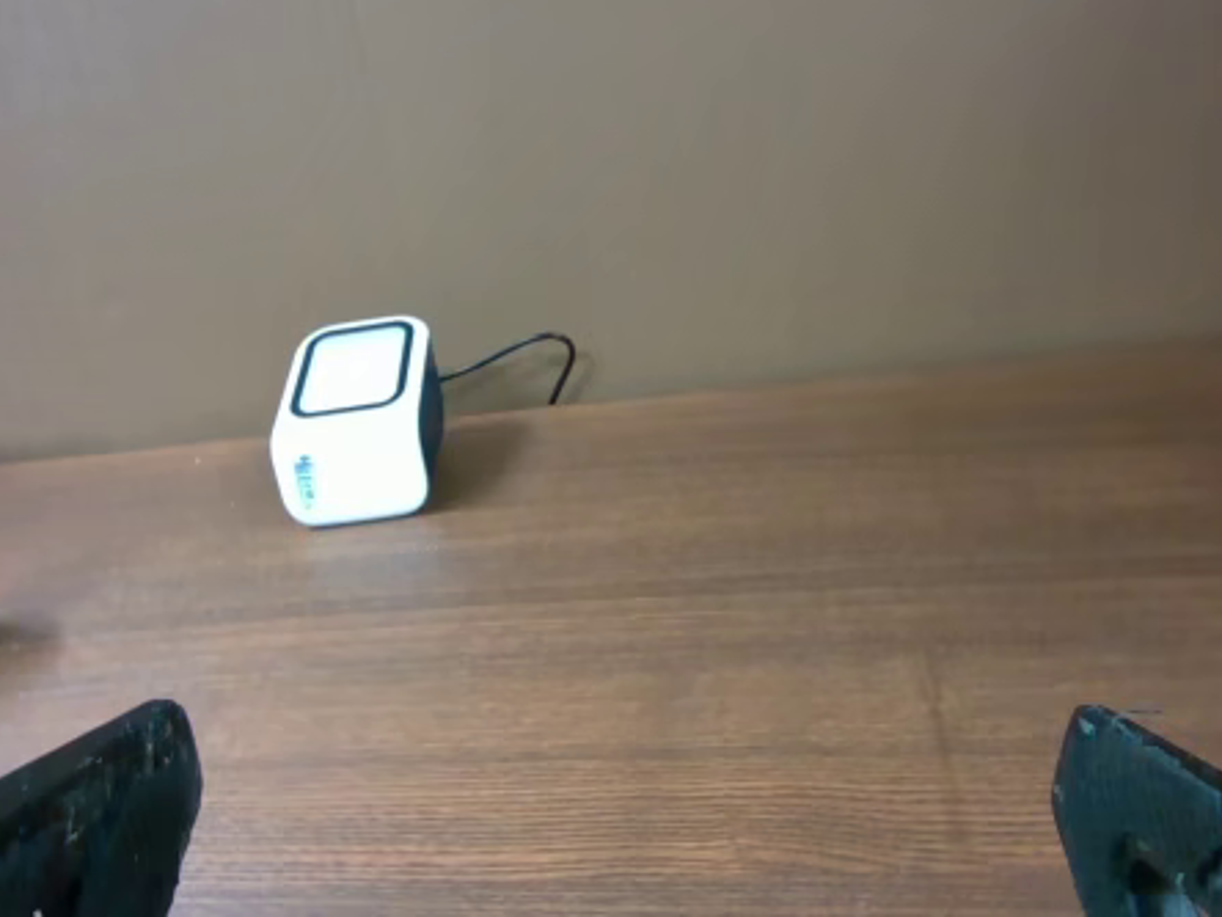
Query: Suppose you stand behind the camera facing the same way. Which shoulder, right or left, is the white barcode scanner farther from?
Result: right
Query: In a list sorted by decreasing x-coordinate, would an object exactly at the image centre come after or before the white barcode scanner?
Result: before
